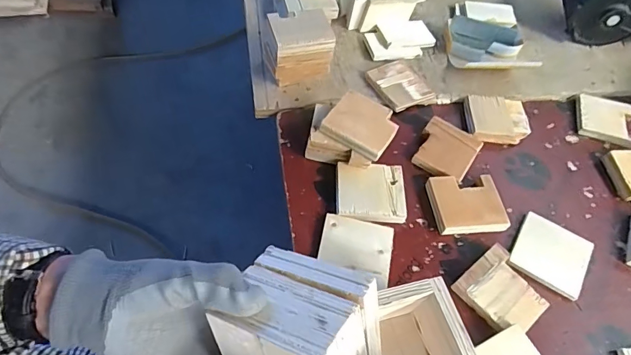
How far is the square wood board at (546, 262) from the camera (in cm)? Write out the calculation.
Endpoints: (515, 238), (586, 274)
Physical size ≈ 10.5 cm
Size in pixels = sqrt((586 - 515)^2 + (274 - 238)^2) = 80 px
Focal length ≈ 420 px
Depth = focal length * physical size / size in pixels = 420 * 10.5 / 80 = 55.1 cm
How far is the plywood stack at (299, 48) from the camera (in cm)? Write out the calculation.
Endpoints: (299, 12), (299, 84)
Physical size ≈ 11.7 cm
Size in pixels = 84 - 12 = 72 px
Depth = focal length * physical size / size in pixels = 420 * 11.7 / 72 = 68.2 cm
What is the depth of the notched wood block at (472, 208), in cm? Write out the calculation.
Endpoints: (430, 204), (503, 204)
Physical size ≈ 10.3 cm
Size in pixels = 503 - 430 = 73 px
Depth = focal length * physical size / size in pixels = 420 * 10.3 / 73 = 59.3 cm
